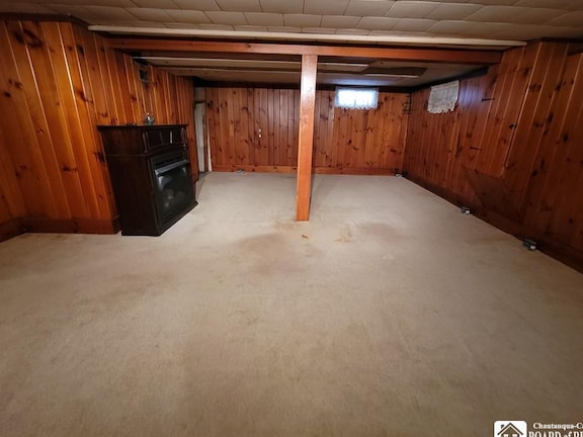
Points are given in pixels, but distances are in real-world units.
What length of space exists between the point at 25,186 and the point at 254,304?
2753mm

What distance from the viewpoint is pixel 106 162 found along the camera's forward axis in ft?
8.87

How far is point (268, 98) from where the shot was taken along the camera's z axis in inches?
222

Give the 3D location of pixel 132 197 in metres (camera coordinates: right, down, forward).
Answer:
(-1.63, -0.22, 2.72)

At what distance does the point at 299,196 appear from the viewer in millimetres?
3225

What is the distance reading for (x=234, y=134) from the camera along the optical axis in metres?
5.87

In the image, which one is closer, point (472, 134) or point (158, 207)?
point (158, 207)

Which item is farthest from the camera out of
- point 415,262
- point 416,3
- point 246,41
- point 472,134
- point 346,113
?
point 346,113

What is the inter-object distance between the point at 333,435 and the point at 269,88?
230 inches

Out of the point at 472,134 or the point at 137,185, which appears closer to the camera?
the point at 137,185

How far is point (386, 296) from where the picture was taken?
189 centimetres

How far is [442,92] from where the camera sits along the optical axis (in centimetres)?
435

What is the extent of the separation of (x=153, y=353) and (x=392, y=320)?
4.59 ft

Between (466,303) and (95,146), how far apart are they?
3547 mm

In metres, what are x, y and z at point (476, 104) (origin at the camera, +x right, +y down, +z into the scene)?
(2.58, -1.60, 3.50)

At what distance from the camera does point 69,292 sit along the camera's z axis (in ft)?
6.26

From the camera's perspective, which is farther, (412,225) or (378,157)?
(378,157)

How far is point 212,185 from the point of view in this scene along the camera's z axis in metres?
4.93

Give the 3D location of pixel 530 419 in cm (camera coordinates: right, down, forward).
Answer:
(103, 86, 111)

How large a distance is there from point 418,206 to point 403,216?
2.03 ft

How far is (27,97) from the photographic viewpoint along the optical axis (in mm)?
2450

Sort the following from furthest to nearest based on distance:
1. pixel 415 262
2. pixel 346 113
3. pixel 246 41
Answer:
pixel 346 113 > pixel 246 41 > pixel 415 262

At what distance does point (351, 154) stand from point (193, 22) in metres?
4.35
